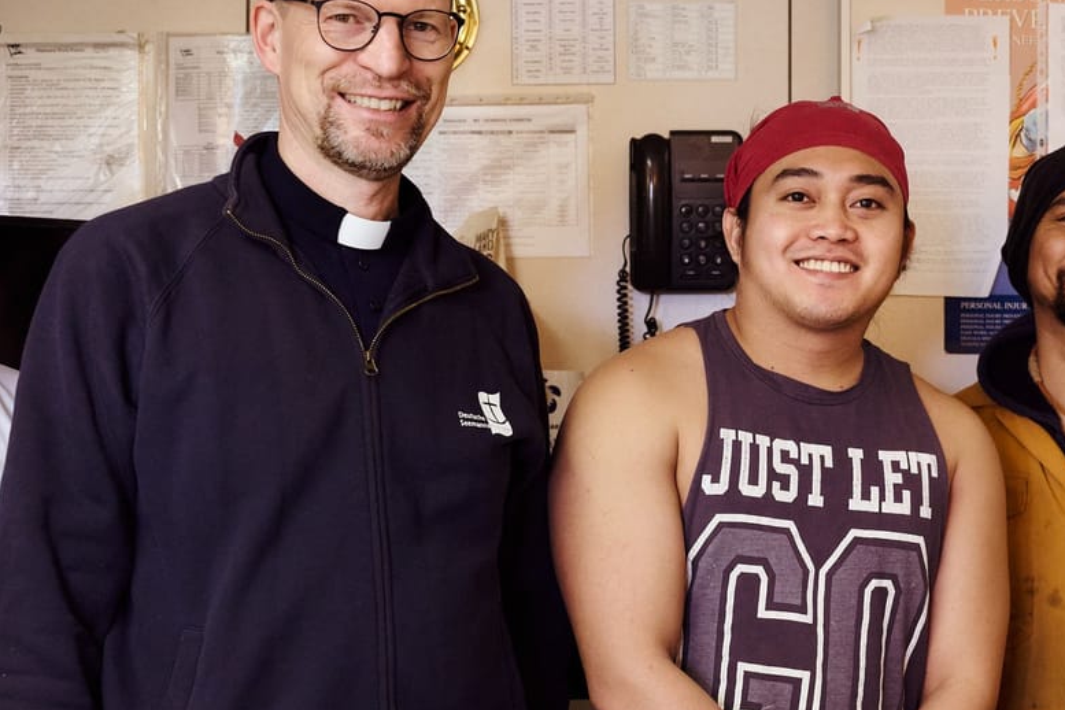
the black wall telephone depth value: 7.2 feet
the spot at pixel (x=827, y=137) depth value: 5.4 feet
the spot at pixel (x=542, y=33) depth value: 7.5 feet
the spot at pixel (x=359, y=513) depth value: 4.6 feet
